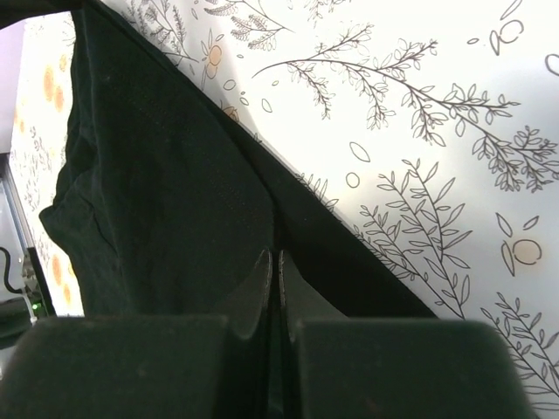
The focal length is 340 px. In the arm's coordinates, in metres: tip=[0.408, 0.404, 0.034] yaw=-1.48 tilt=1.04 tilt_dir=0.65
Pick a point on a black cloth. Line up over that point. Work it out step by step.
Black cloth: at (169, 204)
Spot straight below the gripper: (296, 253)
Gap right in the image ≈ -0.087 m
Gap up in the image ≈ 0.021 m
Image right, in the arm's axes = (cos(yaw), sin(yaw)) = (cos(-1.48), sin(-1.48)) = (0.091, -0.996)
Image up, in the arm's axes = (-sin(yaw), cos(yaw)) = (0.996, 0.091)
Move = gap right × image right + gap up × image up = -0.087 × (0.091, -0.996) + 0.021 × (0.996, 0.091) = (0.013, 0.089) m
Goal = tip + move = (0.408, 0.404) + (0.013, 0.089) = (0.421, 0.493) m
Distance to move = √(0.013² + 0.089²) = 0.090 m
Lined up already (within 0.02 m)? 0.090 ≥ 0.02, so no
